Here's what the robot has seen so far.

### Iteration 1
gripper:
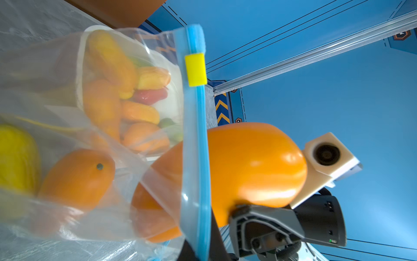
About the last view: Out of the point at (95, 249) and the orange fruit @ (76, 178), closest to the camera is the orange fruit @ (76, 178).
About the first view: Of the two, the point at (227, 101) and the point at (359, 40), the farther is the point at (227, 101).

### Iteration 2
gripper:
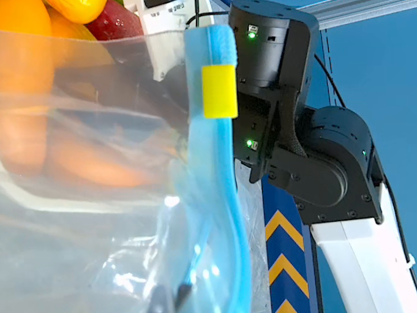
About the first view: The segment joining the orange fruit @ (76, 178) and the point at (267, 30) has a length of 66 centimetres.
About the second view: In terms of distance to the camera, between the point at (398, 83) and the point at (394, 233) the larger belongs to the point at (398, 83).
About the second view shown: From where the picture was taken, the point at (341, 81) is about 90 centimetres away.
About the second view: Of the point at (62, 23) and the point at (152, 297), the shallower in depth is the point at (152, 297).
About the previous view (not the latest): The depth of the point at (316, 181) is 15 centimetres.
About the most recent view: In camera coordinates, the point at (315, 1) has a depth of 87 centimetres.
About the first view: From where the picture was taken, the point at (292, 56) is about 71 centimetres away.
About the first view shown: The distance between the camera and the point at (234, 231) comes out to 13 centimetres.
